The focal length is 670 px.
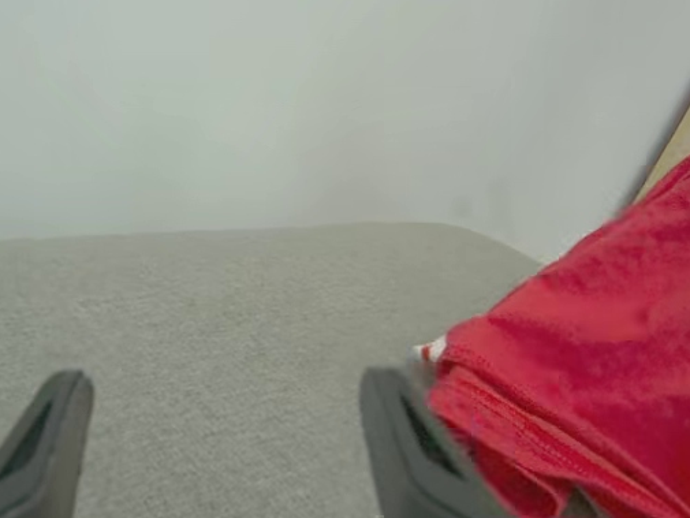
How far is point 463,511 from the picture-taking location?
7.8 cm

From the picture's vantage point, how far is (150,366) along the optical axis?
25.1 cm

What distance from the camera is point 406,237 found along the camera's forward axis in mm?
556

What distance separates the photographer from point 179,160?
617 millimetres

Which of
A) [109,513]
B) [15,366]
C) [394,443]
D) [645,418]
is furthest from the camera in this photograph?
[645,418]

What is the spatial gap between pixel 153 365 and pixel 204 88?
1.314ft

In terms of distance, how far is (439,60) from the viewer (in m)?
0.82

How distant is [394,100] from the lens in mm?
799

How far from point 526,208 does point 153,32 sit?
29.62 inches

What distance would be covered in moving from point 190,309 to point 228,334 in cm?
2.4

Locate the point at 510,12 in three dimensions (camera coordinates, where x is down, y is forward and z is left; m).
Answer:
(-0.295, 0.873, -0.192)

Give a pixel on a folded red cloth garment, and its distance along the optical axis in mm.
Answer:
(674, 362), 281 mm

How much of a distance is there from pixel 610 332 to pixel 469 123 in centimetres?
67.9

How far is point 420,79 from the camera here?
0.81 metres

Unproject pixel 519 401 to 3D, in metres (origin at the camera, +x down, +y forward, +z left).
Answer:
(0.052, 0.258, -0.061)

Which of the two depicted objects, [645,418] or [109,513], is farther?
[645,418]

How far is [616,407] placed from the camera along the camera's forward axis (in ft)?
0.88

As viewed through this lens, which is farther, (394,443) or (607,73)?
(607,73)
